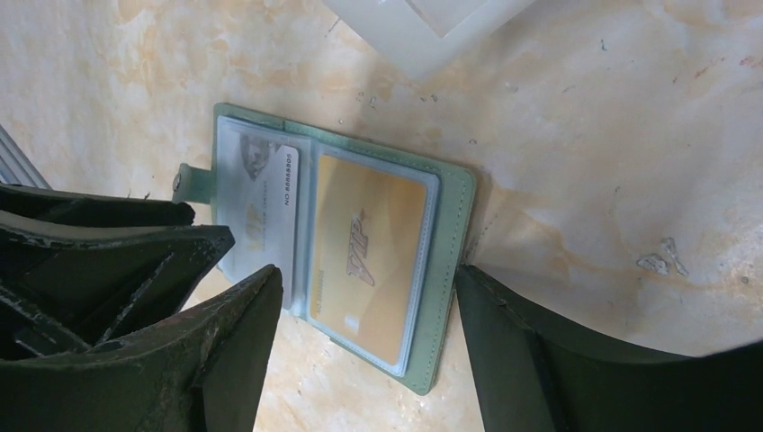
[request] Distance, please: fingertips to the card holder near (366, 252). Answer in mm.
[reply] ~27mm
